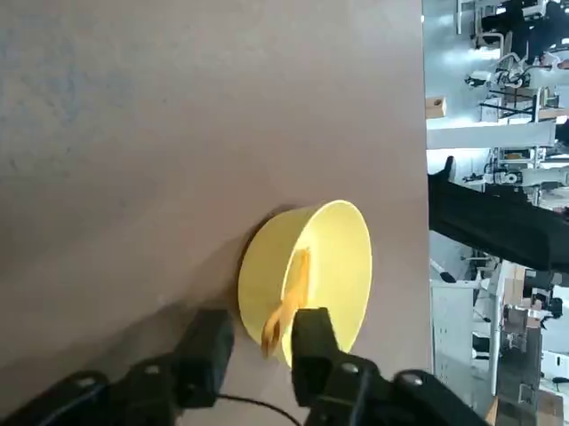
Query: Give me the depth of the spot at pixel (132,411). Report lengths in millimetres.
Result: about 84 millimetres
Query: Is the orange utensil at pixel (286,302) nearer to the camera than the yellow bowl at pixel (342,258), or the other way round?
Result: the orange utensil
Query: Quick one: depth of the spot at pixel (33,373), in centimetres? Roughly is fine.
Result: about 13 centimetres
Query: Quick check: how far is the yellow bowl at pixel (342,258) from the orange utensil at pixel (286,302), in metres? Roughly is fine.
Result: about 0.10 metres
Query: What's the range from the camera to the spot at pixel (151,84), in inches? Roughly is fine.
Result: about 6 inches
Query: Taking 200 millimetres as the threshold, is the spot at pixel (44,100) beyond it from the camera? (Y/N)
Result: N
